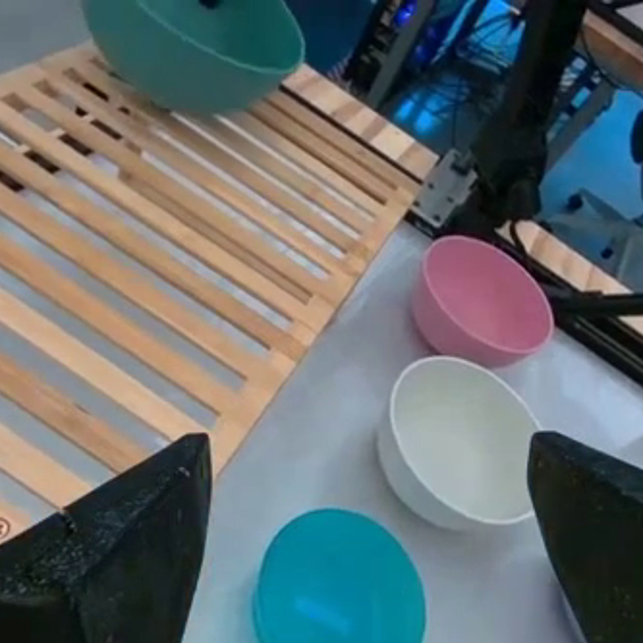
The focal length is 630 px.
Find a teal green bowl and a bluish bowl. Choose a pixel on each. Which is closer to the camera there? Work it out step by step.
Teal green bowl: pixel (203, 56), depth ≈ 36.1 cm
Bluish bowl: pixel (340, 591), depth ≈ 45.0 cm
Depths: 36.1 < 45.0
Closer to the camera: teal green bowl
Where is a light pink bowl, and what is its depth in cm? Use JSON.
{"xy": [483, 311], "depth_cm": 67.9}
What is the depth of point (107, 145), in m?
0.378
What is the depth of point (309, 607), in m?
0.438
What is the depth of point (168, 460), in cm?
9.4
